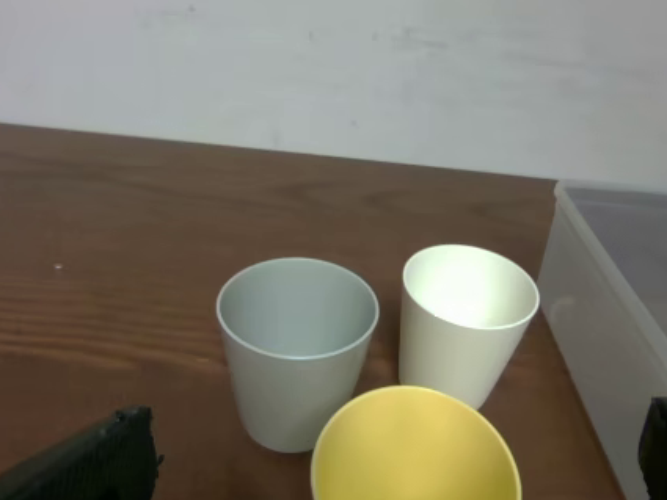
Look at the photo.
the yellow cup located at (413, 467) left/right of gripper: Right
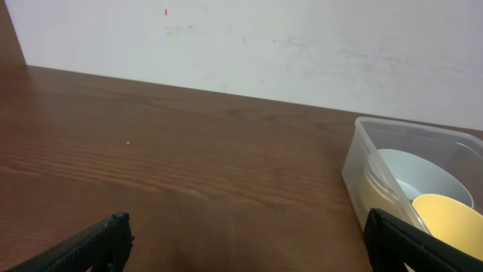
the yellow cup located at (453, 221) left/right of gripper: Right
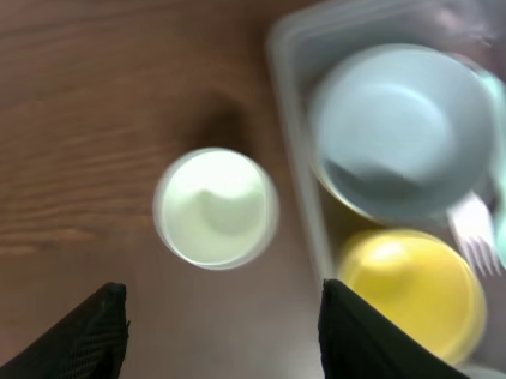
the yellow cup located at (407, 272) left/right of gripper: Right
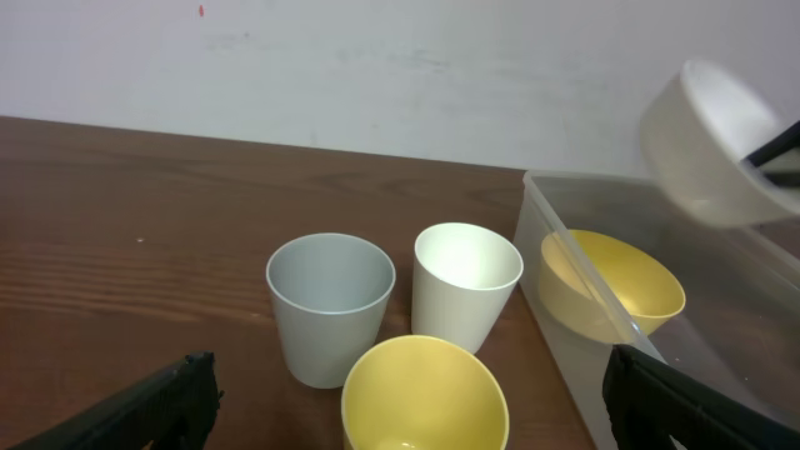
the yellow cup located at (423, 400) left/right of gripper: Right
